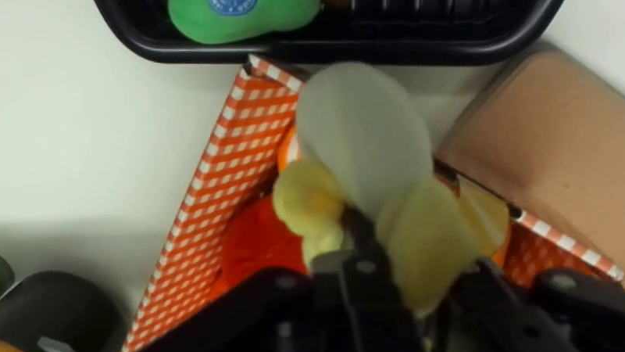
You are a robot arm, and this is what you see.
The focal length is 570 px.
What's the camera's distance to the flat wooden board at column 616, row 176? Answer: Approximately 32.9 centimeters
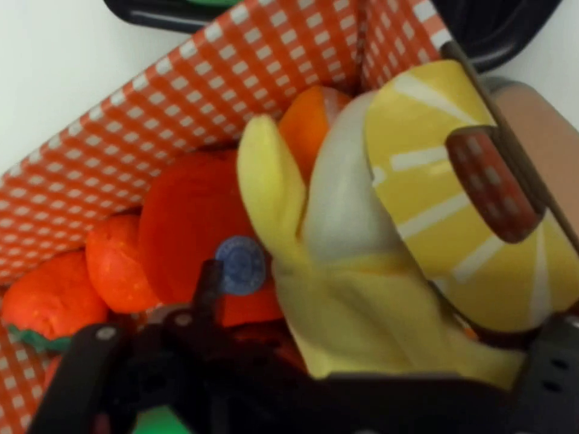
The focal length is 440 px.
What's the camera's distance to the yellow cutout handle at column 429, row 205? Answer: Approximately 12.3 centimeters
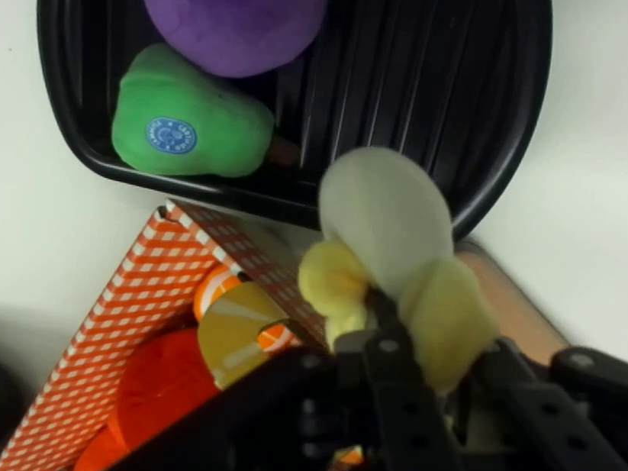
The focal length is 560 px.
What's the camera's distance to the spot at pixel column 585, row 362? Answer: Approximately 11.9 centimeters
